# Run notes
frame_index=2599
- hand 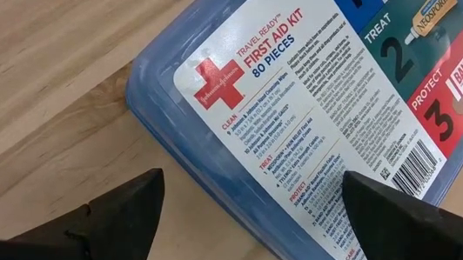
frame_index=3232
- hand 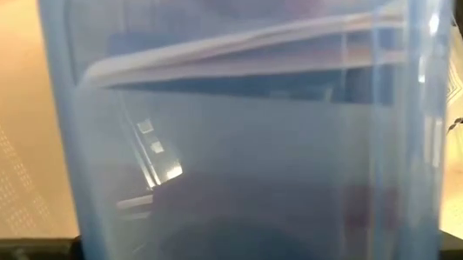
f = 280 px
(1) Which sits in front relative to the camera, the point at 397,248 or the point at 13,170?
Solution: the point at 397,248
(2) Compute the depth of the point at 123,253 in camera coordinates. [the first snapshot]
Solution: 2.9 inches
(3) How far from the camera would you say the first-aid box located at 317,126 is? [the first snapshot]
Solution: 4.1 inches
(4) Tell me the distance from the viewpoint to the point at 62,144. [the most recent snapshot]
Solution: 6.8 inches
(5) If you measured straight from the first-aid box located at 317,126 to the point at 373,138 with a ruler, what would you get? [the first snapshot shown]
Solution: 1.1 inches
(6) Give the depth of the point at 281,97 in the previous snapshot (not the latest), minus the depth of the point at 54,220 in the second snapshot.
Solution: -3.2 inches
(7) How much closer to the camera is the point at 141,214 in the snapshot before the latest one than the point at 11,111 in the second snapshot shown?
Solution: 3.3 inches
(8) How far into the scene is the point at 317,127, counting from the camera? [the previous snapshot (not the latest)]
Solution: 4.1 inches
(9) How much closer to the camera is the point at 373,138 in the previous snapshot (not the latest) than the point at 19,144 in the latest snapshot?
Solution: 2.3 inches
